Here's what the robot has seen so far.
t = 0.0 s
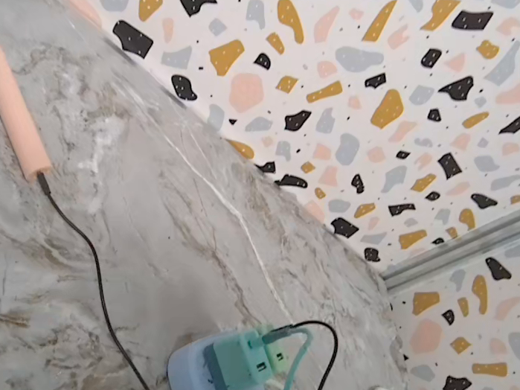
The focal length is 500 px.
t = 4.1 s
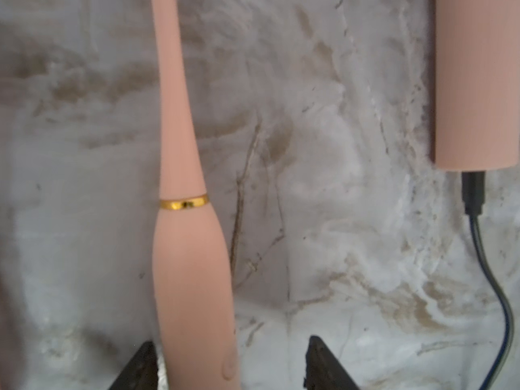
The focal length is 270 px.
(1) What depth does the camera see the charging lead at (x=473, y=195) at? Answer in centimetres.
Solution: ~11.9 cm.
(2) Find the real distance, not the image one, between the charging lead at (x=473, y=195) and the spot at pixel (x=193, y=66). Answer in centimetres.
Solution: ~11.7 cm.
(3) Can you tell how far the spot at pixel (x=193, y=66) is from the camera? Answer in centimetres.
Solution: ~8.4 cm.
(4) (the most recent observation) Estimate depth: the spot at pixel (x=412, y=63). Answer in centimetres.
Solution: ~11.7 cm.
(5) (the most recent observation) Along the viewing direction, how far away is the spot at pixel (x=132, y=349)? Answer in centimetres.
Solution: ~8.8 cm.
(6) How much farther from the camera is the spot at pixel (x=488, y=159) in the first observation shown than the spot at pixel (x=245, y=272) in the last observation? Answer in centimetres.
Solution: 76.3 cm.
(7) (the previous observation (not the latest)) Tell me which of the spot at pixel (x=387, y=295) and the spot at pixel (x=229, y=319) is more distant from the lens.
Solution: The spot at pixel (x=387, y=295).
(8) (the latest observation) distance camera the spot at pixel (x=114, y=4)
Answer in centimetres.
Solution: ~7.3 cm.
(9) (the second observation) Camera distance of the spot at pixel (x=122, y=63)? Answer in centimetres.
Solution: ~7.6 cm.
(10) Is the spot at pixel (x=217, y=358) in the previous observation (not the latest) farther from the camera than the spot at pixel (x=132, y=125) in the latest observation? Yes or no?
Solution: Yes.
